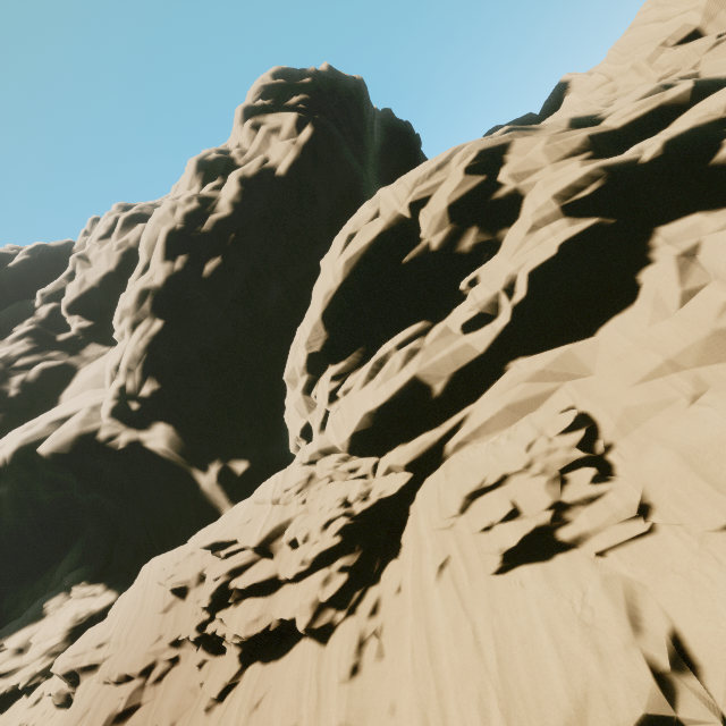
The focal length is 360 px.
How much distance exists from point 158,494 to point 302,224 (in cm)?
2416

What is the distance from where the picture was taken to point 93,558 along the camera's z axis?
27.2 metres

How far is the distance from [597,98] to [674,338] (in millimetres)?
20391

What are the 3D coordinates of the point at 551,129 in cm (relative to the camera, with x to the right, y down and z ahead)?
(738, -911, 1419)

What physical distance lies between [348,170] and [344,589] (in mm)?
33414

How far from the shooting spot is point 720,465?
7414 mm

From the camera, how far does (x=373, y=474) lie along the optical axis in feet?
44.5

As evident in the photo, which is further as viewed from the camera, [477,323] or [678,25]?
[678,25]

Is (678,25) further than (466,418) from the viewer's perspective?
Yes

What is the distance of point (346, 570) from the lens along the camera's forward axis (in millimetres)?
10773

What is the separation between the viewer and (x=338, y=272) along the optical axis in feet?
52.0

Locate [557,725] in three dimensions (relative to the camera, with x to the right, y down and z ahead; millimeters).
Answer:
(3000, 5589, 5598)

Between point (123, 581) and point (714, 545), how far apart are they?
31.8 metres

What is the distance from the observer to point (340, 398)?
15.8 metres

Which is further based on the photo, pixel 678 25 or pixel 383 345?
pixel 678 25

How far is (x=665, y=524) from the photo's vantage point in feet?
25.0

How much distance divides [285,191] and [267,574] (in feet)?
94.4

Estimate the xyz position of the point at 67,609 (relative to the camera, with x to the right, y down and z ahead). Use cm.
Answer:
(-1926, 1608, 2366)

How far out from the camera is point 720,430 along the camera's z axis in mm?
7613

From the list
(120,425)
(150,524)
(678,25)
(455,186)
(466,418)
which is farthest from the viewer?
(120,425)

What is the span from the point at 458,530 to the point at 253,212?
98.7 feet

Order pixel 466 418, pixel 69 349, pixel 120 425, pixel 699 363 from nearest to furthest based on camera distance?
pixel 699 363, pixel 466 418, pixel 120 425, pixel 69 349

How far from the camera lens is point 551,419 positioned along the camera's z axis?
10.4 m
